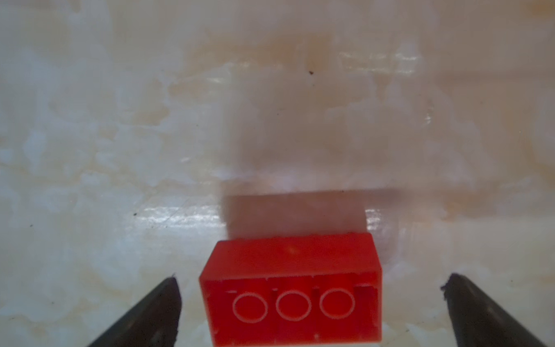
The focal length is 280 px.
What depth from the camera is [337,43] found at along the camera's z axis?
0.295 ft

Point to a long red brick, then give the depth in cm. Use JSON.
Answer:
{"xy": [290, 309], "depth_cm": 11.2}

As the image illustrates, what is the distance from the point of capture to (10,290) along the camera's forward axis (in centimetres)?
15.3

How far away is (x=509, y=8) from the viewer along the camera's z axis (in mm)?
77

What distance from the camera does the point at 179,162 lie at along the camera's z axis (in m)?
0.12

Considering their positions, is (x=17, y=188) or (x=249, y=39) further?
(x=17, y=188)

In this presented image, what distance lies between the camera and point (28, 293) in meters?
0.15

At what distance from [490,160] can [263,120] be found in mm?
90

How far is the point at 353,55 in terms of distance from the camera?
9.0 centimetres

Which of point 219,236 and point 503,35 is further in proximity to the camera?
point 219,236

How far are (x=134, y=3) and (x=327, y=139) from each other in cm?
8.1

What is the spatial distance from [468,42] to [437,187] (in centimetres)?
5.3

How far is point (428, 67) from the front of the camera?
8.8cm

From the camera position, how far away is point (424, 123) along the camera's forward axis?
96 mm

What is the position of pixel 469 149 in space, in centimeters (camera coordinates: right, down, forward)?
(7.5, -0.9, 9.8)

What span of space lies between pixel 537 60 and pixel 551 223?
66 mm

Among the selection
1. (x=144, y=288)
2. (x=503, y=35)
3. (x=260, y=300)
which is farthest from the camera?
(x=144, y=288)

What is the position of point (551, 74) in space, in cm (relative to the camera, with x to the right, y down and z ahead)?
(9.8, -3.3, 8.3)
